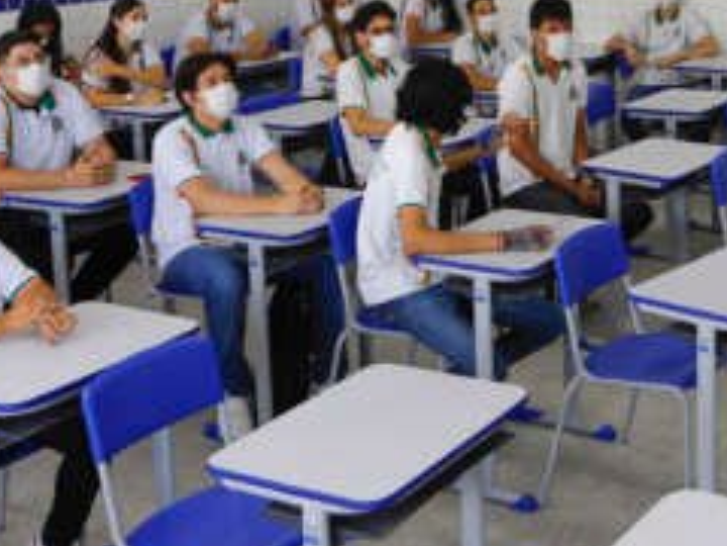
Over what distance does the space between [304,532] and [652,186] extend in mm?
3337

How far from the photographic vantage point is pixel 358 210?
5.19 meters

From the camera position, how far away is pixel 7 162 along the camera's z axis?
6.30 metres

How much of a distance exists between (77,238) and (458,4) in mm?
5620

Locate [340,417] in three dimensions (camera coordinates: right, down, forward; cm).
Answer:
(-4, 32, 337)

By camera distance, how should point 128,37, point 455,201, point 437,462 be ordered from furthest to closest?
point 128,37
point 455,201
point 437,462

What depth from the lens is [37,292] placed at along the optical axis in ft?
13.6

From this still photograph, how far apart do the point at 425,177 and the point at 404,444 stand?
5.79 feet

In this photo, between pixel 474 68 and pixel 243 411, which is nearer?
pixel 243 411

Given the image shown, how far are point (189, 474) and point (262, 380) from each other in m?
0.58

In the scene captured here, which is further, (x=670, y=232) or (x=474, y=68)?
(x=474, y=68)

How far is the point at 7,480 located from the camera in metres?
5.03

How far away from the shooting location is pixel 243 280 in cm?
531

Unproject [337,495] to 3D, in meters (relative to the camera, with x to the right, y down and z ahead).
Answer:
(-0.04, 0.44, 2.96)

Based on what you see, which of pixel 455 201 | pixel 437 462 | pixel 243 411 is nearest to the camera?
pixel 437 462

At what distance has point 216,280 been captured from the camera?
207 inches

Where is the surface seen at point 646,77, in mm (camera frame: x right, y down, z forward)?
(1910, -1321, 9601)

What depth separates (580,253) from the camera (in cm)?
458

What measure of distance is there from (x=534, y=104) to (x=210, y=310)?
2.18 meters

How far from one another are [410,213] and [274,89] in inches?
227

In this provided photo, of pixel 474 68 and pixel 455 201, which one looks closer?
pixel 455 201

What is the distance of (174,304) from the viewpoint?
6.99 m

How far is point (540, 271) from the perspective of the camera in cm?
467
